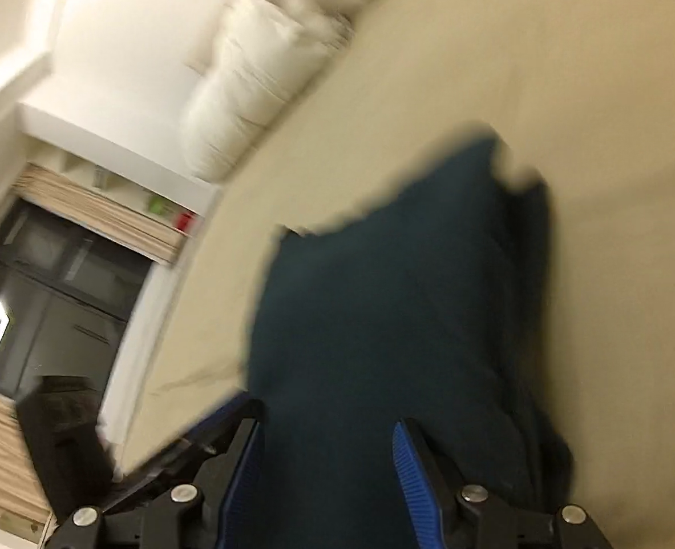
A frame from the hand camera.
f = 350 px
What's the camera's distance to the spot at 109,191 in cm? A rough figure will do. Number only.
220
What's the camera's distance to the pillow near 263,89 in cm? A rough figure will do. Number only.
101
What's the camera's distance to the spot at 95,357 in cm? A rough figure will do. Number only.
215
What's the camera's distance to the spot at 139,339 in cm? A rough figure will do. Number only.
222
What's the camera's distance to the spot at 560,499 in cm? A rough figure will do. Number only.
9
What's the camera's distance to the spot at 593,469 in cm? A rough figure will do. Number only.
9
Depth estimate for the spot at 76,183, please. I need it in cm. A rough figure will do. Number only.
206
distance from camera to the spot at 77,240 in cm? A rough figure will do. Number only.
220
